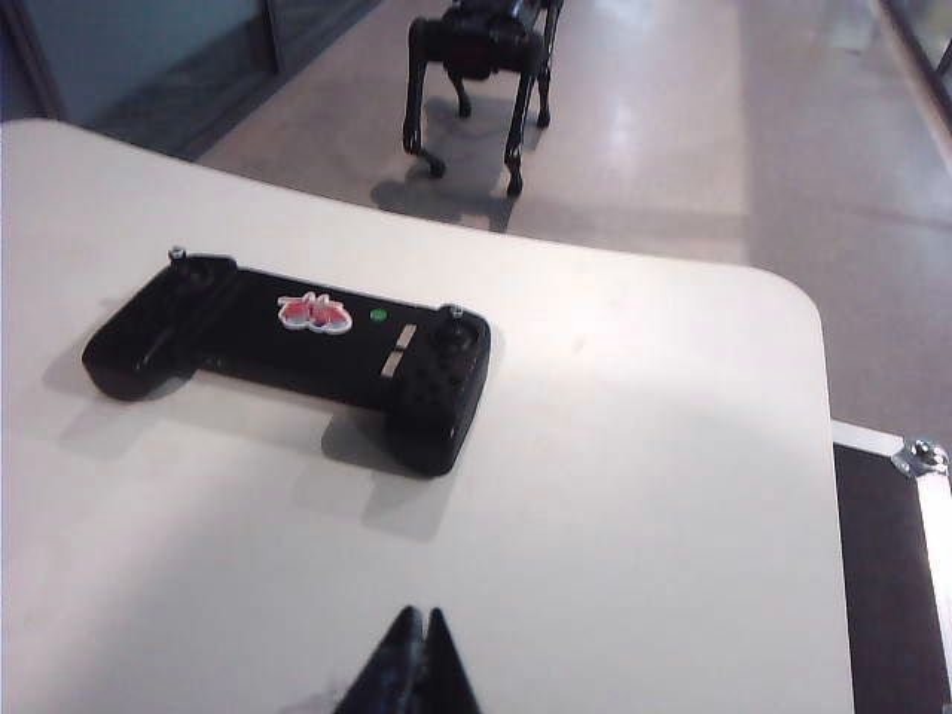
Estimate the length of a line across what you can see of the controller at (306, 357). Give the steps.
Physical size ≈ 20.9 cm
Edges: (119, 310), (477, 400)
Size in pixels = sqrt((477 - 119)^2 + (400 - 310)^2) = 369 px
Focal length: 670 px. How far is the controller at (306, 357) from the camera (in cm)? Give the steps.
Depth = focal length * physical size / size in pixels = 670 * 20.9 / 369 = 37.9 cm
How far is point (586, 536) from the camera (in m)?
0.348
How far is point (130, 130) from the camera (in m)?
1.720
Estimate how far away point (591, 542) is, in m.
0.346
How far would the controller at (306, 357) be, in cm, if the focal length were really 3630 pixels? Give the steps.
Depth = focal length * physical size / size in pixels = 3630 * 20.9 / 369 = 205.6 cm
